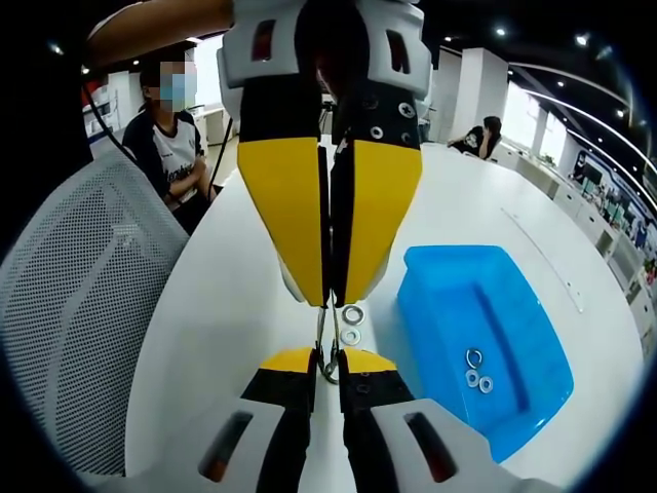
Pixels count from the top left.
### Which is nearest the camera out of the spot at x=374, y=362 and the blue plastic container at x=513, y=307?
the spot at x=374, y=362

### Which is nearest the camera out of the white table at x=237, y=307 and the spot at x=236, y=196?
the white table at x=237, y=307

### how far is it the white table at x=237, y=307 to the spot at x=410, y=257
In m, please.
0.15 meters

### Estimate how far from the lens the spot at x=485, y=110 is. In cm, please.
261 centimeters

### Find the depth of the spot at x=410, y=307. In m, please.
0.16 meters

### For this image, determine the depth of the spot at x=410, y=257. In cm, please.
16 centimeters

